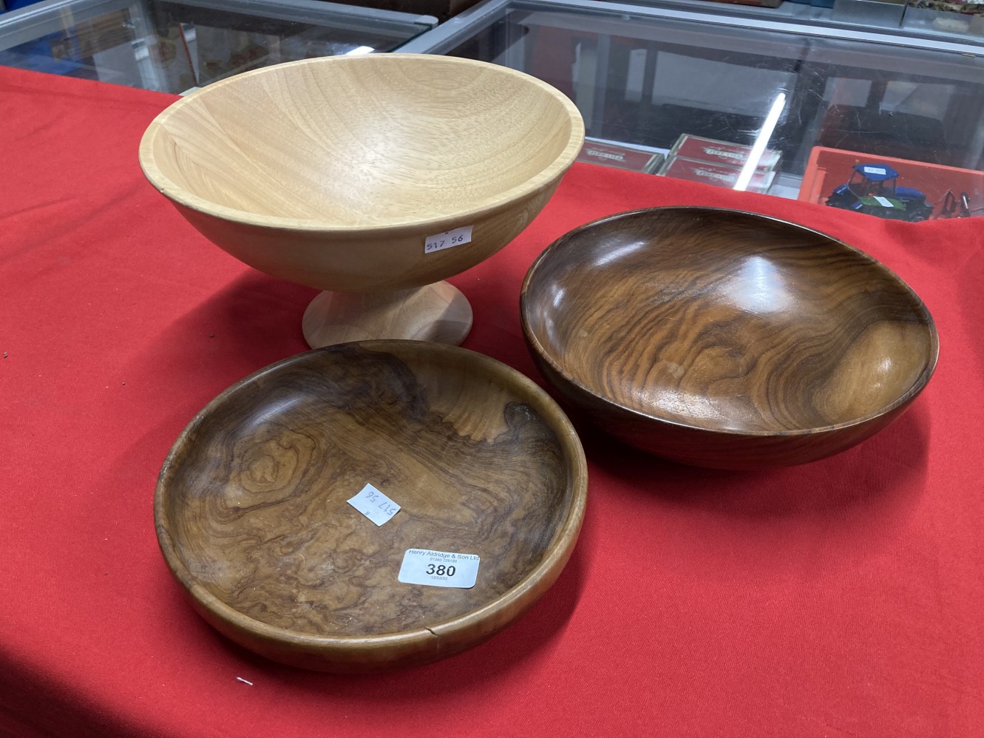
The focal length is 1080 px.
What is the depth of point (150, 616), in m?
0.514
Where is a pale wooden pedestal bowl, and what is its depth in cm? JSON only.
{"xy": [368, 180], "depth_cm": 68.5}
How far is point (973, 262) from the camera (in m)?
0.725
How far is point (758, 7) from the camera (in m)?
1.066
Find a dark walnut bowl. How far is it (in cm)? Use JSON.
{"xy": [326, 547], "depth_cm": 52.5}
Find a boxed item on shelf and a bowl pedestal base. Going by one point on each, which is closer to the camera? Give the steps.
Boxed item on shelf: pixel (714, 173), depth ~ 83.8 cm
Bowl pedestal base: pixel (389, 315), depth ~ 63.7 cm
Comparison: 63.7 < 83.8
Answer: bowl pedestal base
